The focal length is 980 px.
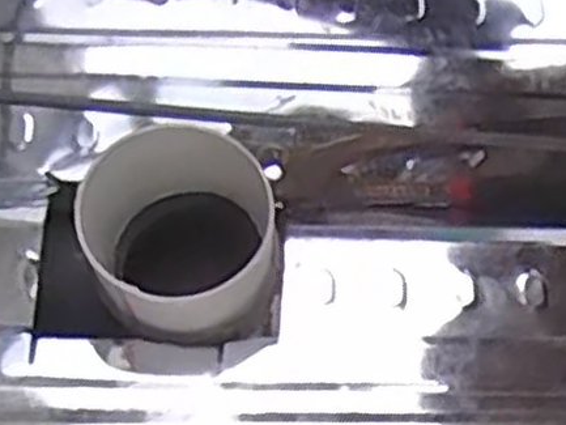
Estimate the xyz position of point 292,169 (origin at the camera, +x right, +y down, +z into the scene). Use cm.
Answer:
(0.5, -2.4, 53.5)

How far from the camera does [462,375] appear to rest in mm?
465

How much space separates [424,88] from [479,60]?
3.7 cm

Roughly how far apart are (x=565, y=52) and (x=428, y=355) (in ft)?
0.711

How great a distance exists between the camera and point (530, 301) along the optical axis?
482 mm

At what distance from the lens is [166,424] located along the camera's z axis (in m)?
0.446

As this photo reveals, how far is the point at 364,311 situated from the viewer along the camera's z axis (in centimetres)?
47.9

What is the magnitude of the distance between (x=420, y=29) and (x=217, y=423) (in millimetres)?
259

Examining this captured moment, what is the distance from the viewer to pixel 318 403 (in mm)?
463

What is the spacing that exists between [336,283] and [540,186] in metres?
0.140

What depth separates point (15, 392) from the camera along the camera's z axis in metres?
0.452

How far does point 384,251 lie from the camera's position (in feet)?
1.627

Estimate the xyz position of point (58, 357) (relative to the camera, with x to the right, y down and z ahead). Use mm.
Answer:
(-106, 69, 466)

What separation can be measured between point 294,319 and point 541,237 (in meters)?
0.134

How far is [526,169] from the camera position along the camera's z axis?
0.543m

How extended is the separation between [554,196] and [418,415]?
0.164m

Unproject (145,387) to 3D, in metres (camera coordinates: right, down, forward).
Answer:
(-0.065, 0.083, 0.464)

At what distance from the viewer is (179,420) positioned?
17.61 inches
